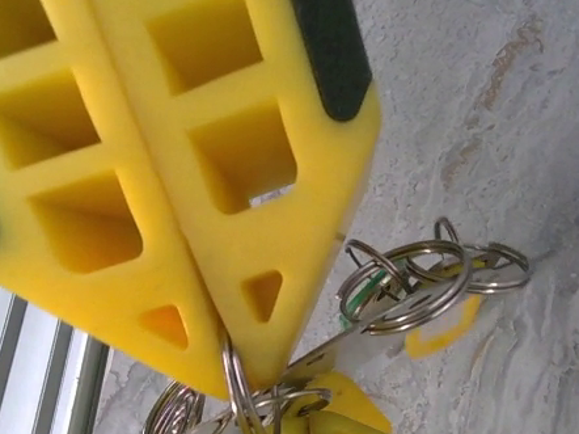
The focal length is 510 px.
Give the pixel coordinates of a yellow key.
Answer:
(449,325)

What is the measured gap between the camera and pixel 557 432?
21.3cm

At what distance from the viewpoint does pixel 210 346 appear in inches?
2.45

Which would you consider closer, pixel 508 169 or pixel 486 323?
pixel 486 323

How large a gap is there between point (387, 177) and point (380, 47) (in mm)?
85

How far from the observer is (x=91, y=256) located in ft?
0.210

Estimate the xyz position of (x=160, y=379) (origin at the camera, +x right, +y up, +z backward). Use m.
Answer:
(-0.062, -0.079, -0.245)

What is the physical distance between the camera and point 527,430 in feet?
0.706

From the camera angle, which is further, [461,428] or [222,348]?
[461,428]

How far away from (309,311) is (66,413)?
0.745 feet

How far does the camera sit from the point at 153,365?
0.063 metres

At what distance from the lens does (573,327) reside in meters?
0.229

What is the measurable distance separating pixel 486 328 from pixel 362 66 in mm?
210

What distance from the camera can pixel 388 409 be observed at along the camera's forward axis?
22.6cm

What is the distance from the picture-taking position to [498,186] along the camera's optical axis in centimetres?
26.1

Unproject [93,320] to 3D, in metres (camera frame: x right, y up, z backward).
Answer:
(-0.023, -0.012, -0.060)

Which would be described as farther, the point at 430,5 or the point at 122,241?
the point at 430,5

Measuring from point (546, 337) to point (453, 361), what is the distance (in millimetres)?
44

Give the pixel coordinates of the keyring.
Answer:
(261, 401)
